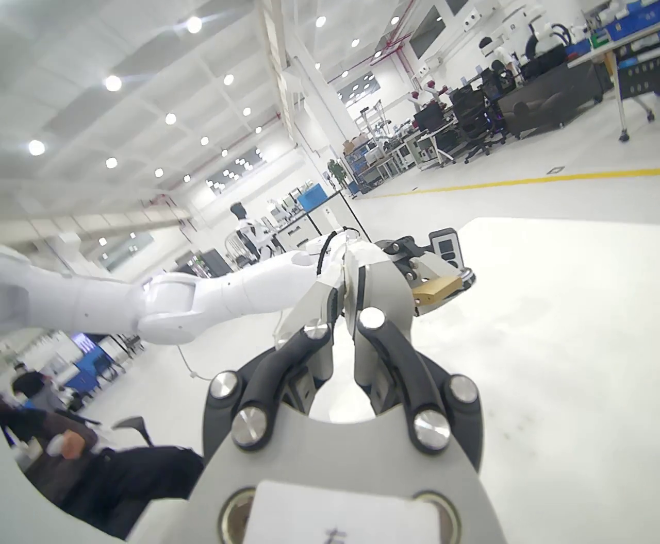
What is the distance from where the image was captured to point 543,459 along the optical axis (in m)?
0.219

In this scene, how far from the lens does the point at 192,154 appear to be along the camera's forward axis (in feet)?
19.383

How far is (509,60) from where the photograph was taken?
3270 millimetres

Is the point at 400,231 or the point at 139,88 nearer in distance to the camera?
the point at 400,231

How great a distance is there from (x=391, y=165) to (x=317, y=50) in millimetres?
3091

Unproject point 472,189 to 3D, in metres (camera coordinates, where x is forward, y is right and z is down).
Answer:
(2.932, 1.677, -0.827)

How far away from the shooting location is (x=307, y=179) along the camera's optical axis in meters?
6.604

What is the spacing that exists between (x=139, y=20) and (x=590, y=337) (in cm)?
481.9

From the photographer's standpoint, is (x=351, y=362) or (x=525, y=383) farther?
(x=351, y=362)

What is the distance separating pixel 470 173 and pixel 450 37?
13.635ft

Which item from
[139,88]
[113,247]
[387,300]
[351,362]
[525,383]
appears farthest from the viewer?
[113,247]

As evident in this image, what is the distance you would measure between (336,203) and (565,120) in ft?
10.471

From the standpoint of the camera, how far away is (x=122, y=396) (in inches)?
129.90

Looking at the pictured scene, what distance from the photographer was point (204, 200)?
639.0 centimetres

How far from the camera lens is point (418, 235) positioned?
8.893ft

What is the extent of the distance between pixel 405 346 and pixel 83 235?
6.874 metres

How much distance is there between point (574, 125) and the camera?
8.809 ft

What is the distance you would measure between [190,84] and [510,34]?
16.621ft

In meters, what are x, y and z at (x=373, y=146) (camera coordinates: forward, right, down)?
(6.328, 1.057, -2.888)

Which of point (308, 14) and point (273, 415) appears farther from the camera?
point (308, 14)

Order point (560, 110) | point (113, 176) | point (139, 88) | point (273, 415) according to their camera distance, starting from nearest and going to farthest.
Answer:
point (273, 415), point (560, 110), point (139, 88), point (113, 176)

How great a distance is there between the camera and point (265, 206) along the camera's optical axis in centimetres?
640.7

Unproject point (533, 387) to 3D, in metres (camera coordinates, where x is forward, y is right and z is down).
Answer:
(0.277, 0.237, 0.152)
